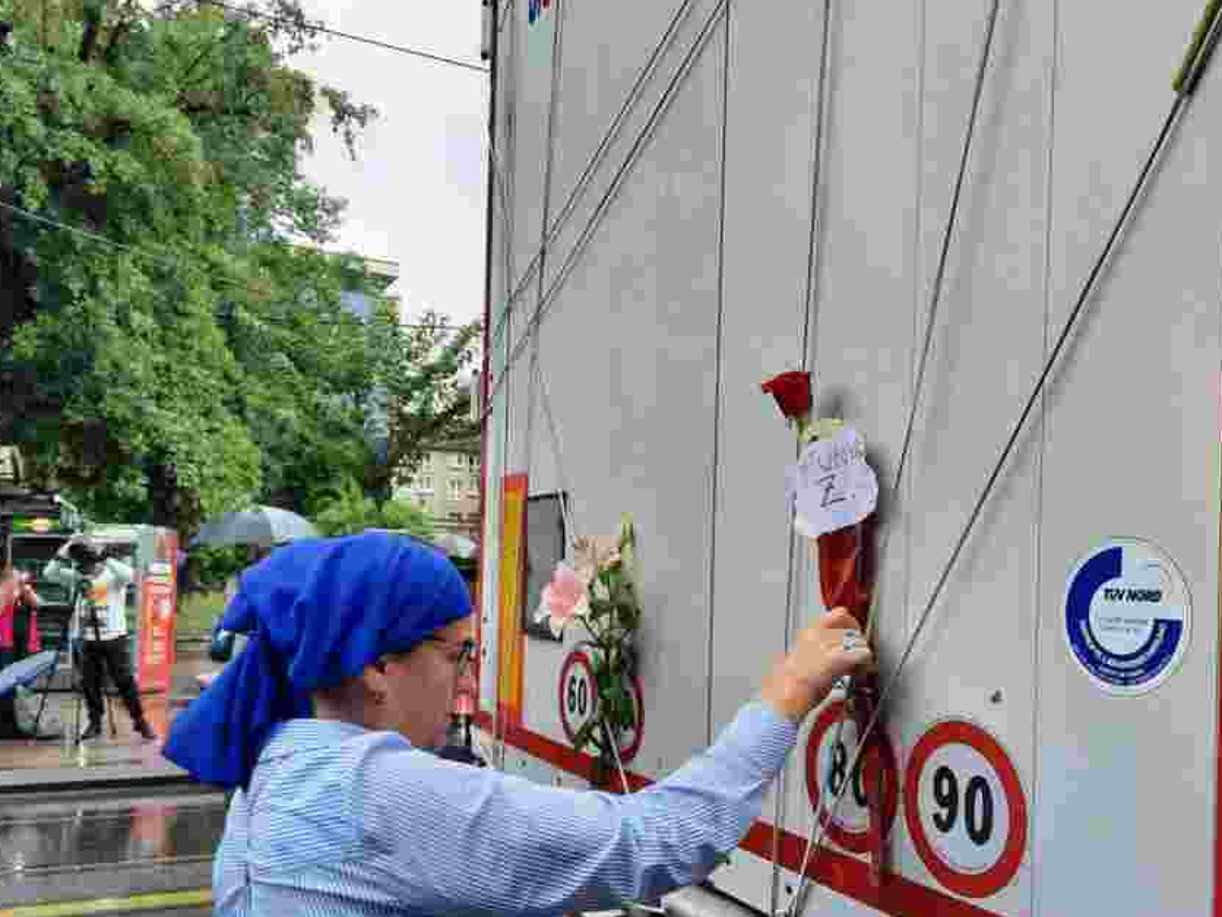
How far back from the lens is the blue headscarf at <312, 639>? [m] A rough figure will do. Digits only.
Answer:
1.8
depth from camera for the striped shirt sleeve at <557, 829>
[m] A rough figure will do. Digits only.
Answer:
1.7
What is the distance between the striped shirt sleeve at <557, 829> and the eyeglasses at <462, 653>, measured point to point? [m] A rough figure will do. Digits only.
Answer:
0.3
